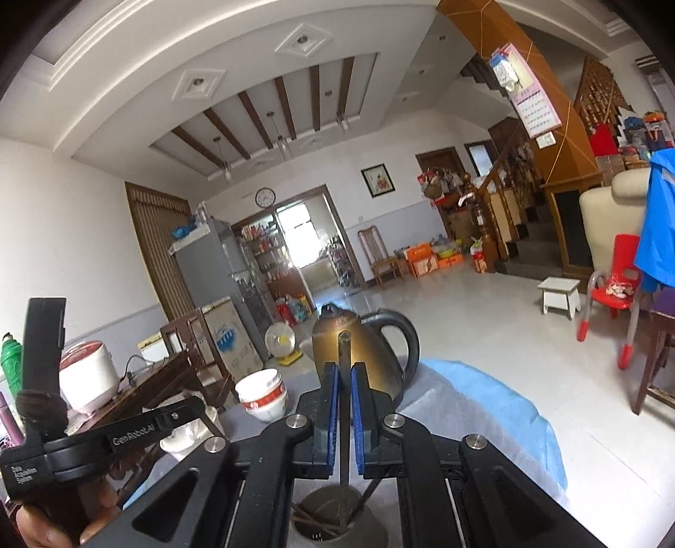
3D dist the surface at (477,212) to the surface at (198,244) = 3.27 meters
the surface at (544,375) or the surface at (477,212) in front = the surface at (544,375)
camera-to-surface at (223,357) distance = 1.91 meters
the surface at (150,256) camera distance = 2.33 meters
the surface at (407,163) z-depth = 4.62 meters
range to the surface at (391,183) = 4.65 meters
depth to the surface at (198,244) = 2.77 meters
